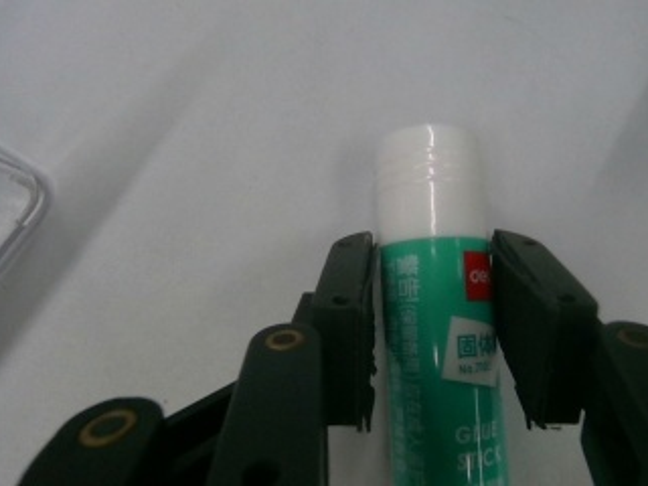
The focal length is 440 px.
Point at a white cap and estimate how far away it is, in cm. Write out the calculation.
Pixel: (430, 171)
Opposite edges: (426, 124), (432, 235)
Apparent span = sqrt((432 - 426)**2 + (235 - 124)**2) = 111 px
Real span ~ 2.2 cm
Depth = focal length * real span / apparent span = 440 * 2.2 / 111 = 8.7 cm
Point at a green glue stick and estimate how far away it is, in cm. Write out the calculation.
Pixel: (448, 440)
Opposite edges: (383, 310), (490, 304)
Apparent span = sqrt((490 - 383)**2 + (310 - 304)**2) = 107 px
Real span ~ 2.0 cm
Depth = focal length * real span / apparent span = 440 * 2.0 / 107 = 8.2 cm
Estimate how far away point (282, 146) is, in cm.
12.2
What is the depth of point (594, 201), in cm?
12.1
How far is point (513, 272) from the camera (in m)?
0.079
